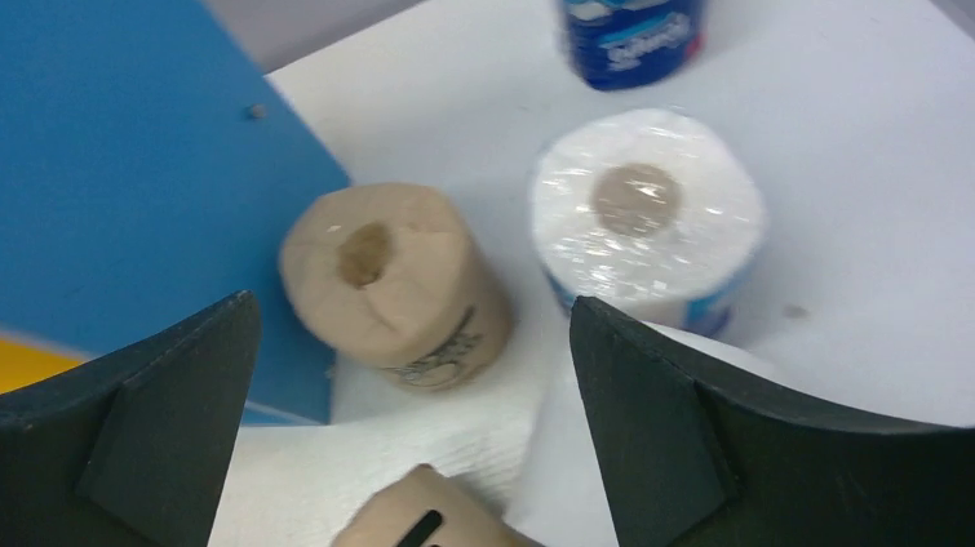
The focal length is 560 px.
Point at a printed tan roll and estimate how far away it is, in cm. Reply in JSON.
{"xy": [393, 288], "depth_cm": 28.0}
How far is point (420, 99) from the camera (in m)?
0.483
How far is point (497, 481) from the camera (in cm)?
33.5
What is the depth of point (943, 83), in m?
0.348
